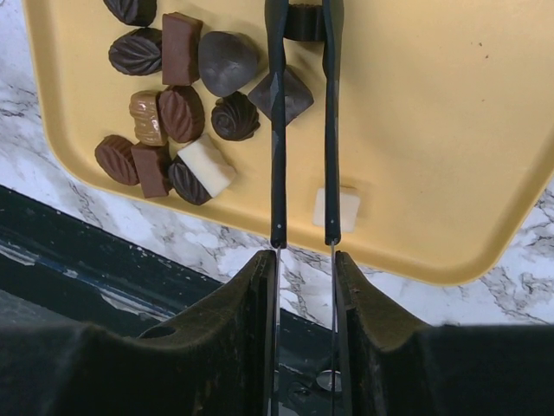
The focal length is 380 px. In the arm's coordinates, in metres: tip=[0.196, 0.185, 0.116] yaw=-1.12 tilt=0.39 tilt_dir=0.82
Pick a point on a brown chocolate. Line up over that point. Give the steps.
Brown chocolate: at (183, 28)
Where the gripper would land: (335, 161)
Gap right in the picture ≈ -0.076 m
Gap up in the picture ≈ 0.078 m
Picture right, in the arm's axes = (cos(yaw), sin(yaw)) = (cos(-1.12), sin(-1.12)) = (0.436, -0.900)
Picture up, in the arm's axes = (-sin(yaw), cos(yaw)) = (0.900, 0.436)
Move = gap right · picture right + gap up · picture up = -0.076 · (0.436, -0.900) + 0.078 · (0.900, 0.436) = (0.037, 0.102) m
Target = tip + move = (0.196, 0.185) + (0.037, 0.102) = (0.233, 0.287) m
Distance to move = √(0.037² + 0.102²) = 0.109 m
Lined up before the move (within 0.02 m)? 0.109 ≥ 0.02, so no
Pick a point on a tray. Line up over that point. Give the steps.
Tray: at (478, 77)
Where the gripper would land: (335, 161)
Gap right in the picture ≈ 0.076 m
Gap up in the picture ≈ 0.052 m
Picture right, in the arm's axes = (cos(yaw), sin(yaw)) = (cos(-1.12), sin(-1.12)) = (0.436, -0.900)
Picture up, in the arm's axes = (-sin(yaw), cos(yaw)) = (0.900, 0.436)
Move = gap right · picture right + gap up · picture up = 0.076 · (0.436, -0.900) + 0.052 · (0.900, 0.436) = (0.080, -0.046) m
Target = tip + move = (0.196, 0.185) + (0.080, -0.046) = (0.276, 0.139) m
Distance to move = √(0.080² + (-0.046)²) = 0.092 m
Lined up before the move (within 0.02 m)? 0.092 ≥ 0.02, so no
